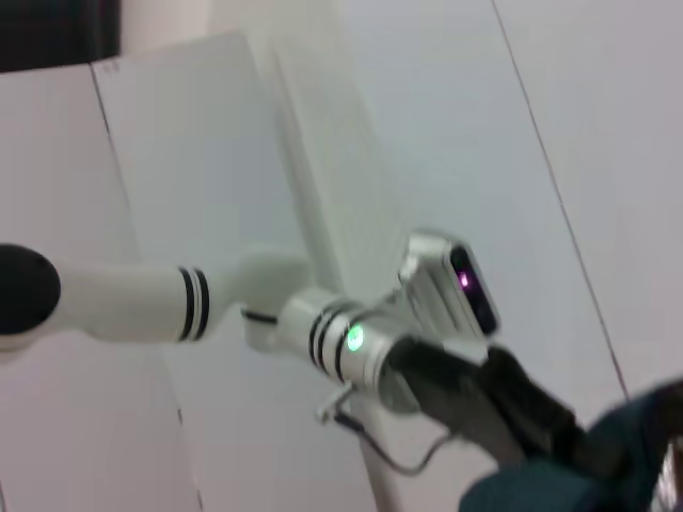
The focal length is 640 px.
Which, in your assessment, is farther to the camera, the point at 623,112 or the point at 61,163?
the point at 61,163

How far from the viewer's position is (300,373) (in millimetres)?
1249

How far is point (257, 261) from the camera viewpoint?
1.594 ft

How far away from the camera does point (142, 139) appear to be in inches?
53.40

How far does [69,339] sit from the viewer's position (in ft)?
3.757

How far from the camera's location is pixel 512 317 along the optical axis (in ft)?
2.709

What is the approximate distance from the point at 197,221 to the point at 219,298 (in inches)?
35.54

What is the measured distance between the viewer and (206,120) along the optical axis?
1.384m

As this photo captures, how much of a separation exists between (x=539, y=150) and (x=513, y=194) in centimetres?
7.2

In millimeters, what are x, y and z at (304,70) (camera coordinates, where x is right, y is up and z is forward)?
(-86, 365, 1264)

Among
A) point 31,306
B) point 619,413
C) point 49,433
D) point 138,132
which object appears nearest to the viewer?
point 619,413

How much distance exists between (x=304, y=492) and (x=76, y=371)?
45.7 cm

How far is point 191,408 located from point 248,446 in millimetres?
124

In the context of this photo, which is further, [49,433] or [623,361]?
[49,433]

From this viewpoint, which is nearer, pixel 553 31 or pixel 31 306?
pixel 31 306

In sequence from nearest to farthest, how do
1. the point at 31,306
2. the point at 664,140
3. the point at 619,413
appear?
the point at 619,413
the point at 31,306
the point at 664,140

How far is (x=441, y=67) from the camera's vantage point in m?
0.840

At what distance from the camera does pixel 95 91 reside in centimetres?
135.5

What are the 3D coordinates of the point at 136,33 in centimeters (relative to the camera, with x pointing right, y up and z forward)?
(-89.7, 94.7, 275.2)

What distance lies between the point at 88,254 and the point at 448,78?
0.813 meters

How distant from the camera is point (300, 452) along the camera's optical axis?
119.7 centimetres

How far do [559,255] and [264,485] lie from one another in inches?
28.19

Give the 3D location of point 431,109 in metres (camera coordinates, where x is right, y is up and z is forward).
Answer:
(0.113, 0.202, 0.881)
